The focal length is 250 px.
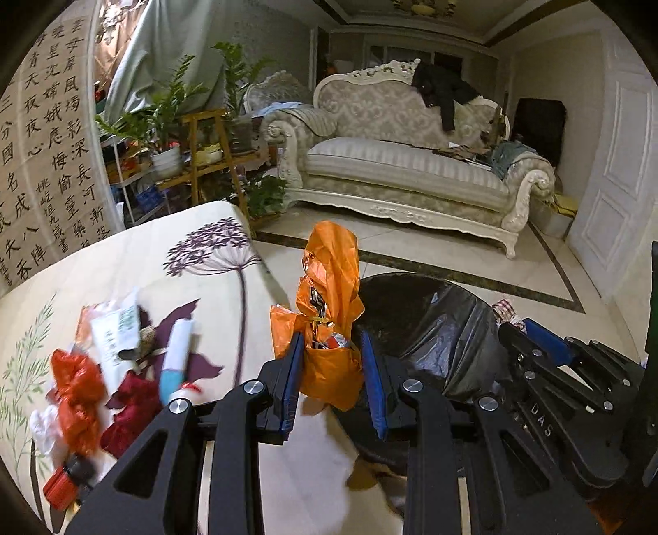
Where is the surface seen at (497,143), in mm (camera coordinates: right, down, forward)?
(1200, -963, 1349)

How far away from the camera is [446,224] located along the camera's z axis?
1420 mm

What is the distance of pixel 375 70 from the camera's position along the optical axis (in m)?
1.580

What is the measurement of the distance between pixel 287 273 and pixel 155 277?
3.208ft

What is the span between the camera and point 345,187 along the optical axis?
1469 mm

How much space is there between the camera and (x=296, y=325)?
115 mm

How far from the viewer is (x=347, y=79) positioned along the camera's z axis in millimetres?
1633

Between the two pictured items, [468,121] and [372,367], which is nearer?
[372,367]

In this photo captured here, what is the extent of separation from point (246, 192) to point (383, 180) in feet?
2.568

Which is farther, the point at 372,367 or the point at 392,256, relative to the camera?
the point at 392,256

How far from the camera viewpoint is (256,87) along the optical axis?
232.4 centimetres

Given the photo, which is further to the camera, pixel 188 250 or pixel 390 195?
pixel 390 195

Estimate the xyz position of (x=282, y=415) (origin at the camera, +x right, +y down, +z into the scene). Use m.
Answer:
(-0.015, 0.043, 0.069)

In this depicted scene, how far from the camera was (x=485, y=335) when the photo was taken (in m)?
0.298

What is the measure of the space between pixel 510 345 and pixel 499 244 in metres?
1.743

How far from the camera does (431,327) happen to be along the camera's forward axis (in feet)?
1.159

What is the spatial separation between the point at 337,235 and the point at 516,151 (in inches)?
67.79

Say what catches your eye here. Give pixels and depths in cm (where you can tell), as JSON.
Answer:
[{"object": "table", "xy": [135, 255], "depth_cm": 26.5}, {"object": "leftover wrappers", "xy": [78, 395]}, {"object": "orange bag", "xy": [329, 288], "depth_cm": 11.9}]
